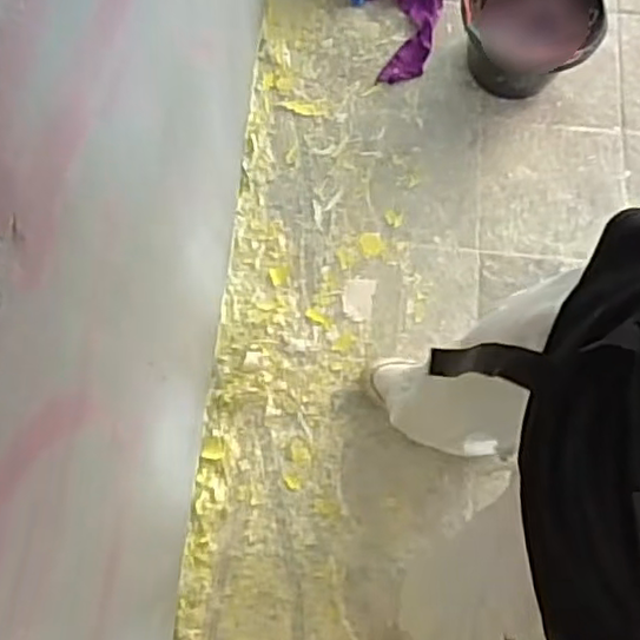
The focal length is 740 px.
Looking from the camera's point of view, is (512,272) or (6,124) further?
(512,272)

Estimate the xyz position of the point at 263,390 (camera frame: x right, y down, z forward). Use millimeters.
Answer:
(-110, 128, 1445)

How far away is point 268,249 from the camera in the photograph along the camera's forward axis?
4.908 feet

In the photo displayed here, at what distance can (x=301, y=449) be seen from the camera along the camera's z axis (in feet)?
4.683

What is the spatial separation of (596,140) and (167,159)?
1073mm

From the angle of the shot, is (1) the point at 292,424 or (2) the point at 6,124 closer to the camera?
(2) the point at 6,124

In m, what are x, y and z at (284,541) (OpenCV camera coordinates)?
(-0.066, 0.391, 1.403)

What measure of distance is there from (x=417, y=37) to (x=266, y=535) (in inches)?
43.72

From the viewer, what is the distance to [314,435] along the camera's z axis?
4.694 feet

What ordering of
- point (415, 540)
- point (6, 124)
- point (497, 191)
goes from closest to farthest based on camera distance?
point (6, 124) → point (415, 540) → point (497, 191)

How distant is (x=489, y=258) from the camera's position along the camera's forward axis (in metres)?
1.502

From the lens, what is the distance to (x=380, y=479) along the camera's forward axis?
141.2 centimetres

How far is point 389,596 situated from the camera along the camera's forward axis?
4.412ft

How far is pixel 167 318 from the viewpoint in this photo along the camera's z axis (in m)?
1.052

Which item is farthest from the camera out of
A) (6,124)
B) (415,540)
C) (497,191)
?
(497,191)

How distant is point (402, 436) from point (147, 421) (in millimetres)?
578

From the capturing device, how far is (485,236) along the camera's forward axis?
1510 millimetres

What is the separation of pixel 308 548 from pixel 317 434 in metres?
0.198

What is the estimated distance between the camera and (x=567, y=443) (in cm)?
45.7

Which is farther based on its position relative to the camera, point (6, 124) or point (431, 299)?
point (431, 299)

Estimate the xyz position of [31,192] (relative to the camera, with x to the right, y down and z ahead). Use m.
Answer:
(-0.206, -0.091, 0.510)

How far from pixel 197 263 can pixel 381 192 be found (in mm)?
518

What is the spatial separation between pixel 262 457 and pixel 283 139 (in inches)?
25.77
